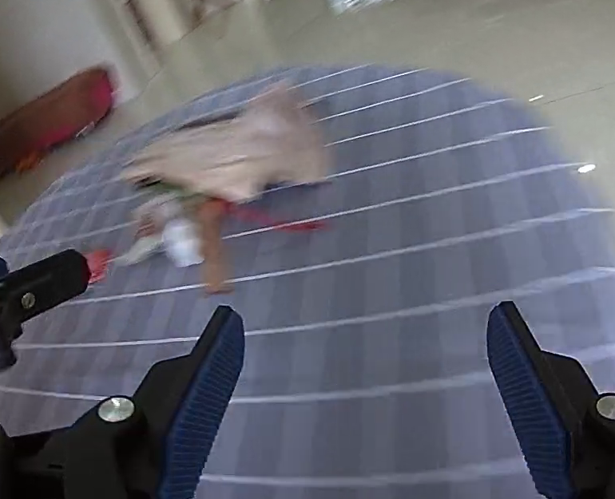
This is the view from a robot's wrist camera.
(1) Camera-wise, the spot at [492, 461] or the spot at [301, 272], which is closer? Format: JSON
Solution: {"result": "spot at [492, 461]"}
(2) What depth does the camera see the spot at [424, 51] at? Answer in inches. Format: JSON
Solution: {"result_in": 75.2}
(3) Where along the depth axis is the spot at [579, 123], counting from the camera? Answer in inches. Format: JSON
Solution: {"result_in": 48.7}
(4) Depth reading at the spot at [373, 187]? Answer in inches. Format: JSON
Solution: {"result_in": 10.6}
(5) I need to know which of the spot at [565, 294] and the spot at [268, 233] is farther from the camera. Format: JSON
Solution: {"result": "spot at [268, 233]"}
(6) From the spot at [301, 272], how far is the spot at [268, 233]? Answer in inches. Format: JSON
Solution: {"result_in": 1.8}
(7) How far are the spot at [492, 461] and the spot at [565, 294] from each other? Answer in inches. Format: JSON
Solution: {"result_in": 2.9}
